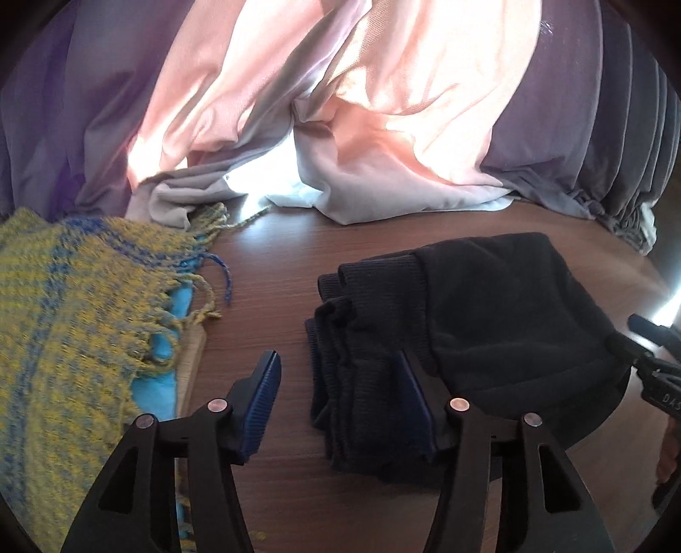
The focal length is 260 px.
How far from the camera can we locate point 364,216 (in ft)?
0.983

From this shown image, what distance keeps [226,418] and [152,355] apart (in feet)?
0.395

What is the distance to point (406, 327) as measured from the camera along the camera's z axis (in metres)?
0.131

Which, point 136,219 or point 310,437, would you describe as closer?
point 310,437

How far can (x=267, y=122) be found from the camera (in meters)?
0.251

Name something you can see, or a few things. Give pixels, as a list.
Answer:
- knitted blanket [72,315]

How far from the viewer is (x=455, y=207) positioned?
1.126 feet

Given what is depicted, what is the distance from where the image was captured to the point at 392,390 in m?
0.111

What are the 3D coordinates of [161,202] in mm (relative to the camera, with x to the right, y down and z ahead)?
(-234, -113, 275)

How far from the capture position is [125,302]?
0.153 metres

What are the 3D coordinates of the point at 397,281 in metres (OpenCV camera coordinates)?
(0.031, -0.003, 0.136)

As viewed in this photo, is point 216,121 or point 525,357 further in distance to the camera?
point 216,121

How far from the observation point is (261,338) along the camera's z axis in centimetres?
19.3

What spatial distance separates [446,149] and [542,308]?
0.287 m

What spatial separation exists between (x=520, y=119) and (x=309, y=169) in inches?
14.83

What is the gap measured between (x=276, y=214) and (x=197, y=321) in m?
0.184

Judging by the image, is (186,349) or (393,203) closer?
(186,349)

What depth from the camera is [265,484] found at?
118 millimetres
